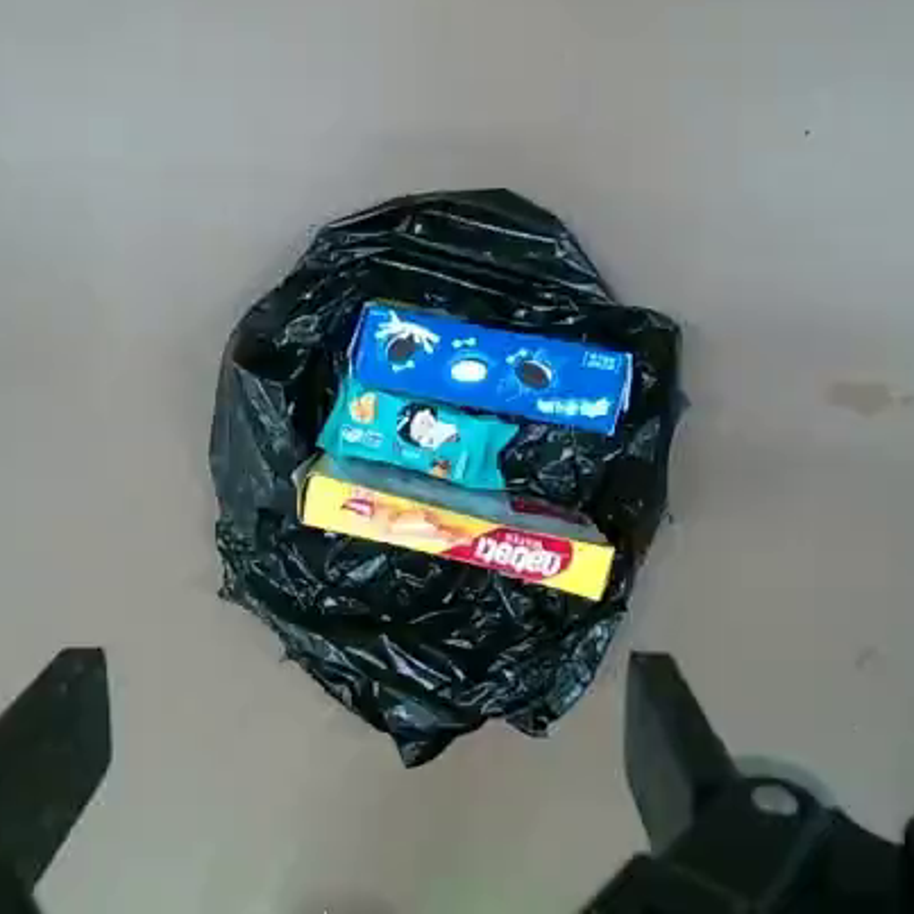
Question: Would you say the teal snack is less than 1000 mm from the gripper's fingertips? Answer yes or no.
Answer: Yes

